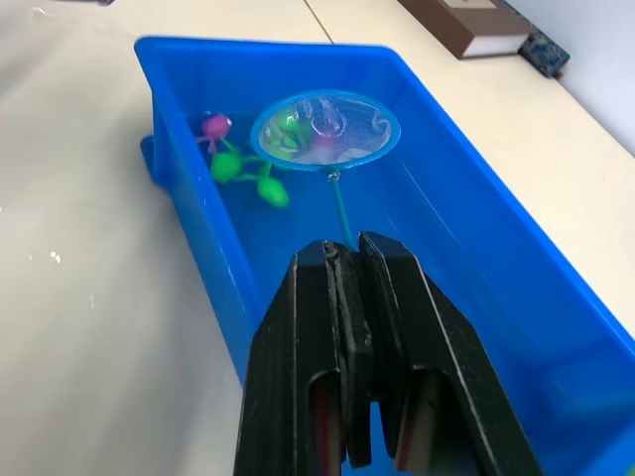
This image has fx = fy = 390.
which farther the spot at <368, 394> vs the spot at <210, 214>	The spot at <210, 214>
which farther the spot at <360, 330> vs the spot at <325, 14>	The spot at <325, 14>
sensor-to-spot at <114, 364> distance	18.6 centimeters
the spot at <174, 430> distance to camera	17.9 centimeters
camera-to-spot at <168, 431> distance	17.8 centimeters
